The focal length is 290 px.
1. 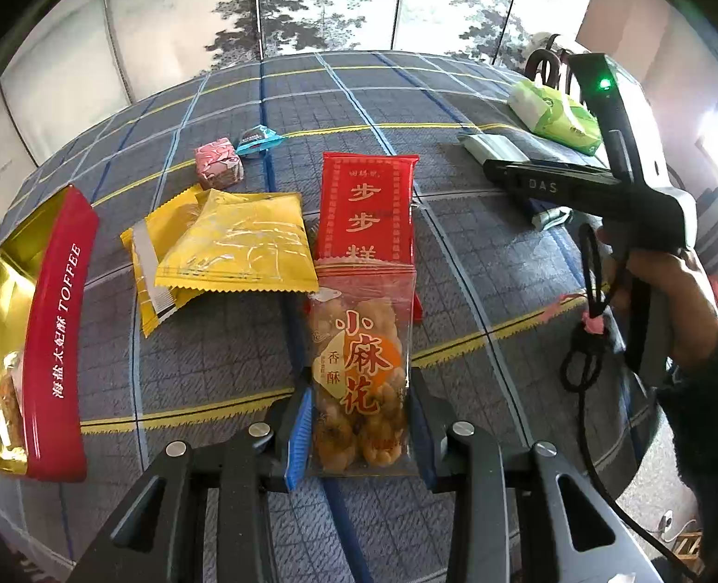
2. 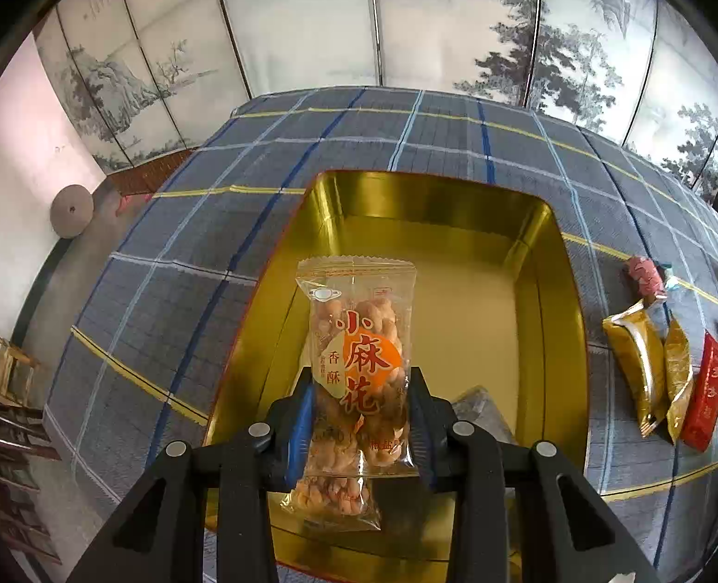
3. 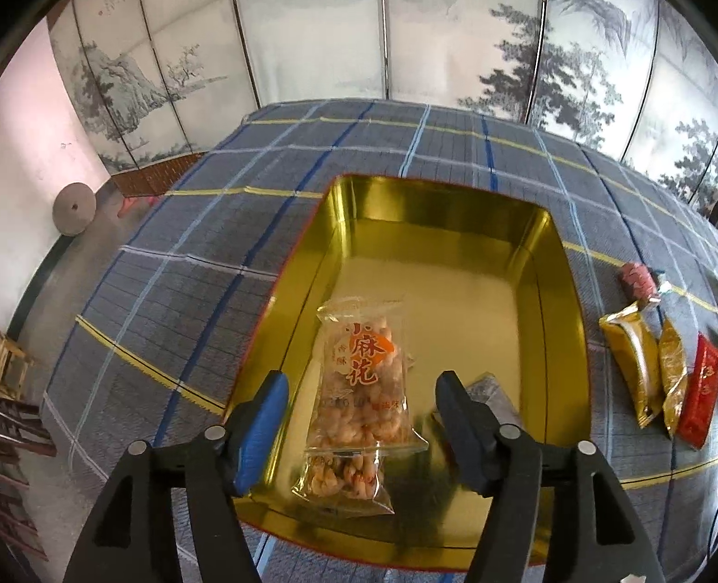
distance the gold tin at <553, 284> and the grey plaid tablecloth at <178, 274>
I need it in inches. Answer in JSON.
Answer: {"answer_in": 12.5}
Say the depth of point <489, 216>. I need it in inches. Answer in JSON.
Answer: {"answer_in": 8.2}
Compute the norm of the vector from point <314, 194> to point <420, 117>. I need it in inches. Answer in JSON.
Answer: {"answer_in": 10.5}
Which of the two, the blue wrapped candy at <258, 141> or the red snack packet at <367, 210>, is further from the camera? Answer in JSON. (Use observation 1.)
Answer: {"answer": "blue wrapped candy"}
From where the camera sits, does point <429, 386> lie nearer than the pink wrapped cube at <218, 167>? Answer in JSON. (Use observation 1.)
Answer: {"answer": true}
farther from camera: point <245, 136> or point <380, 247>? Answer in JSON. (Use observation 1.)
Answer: {"answer": "point <245, 136>"}
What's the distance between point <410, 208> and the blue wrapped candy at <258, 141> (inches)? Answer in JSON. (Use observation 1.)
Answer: {"answer_in": 5.3}
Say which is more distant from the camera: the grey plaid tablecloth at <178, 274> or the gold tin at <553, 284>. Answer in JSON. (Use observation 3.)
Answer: {"answer": "grey plaid tablecloth"}
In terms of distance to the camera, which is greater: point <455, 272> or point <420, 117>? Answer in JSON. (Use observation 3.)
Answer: {"answer": "point <420, 117>"}
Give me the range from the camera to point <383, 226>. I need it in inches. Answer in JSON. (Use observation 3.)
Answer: {"answer_in": 9.5}
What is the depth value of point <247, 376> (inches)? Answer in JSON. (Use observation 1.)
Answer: {"answer_in": 5.1}
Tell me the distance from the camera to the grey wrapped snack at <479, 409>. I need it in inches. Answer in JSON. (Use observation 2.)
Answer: {"answer_in": 4.7}
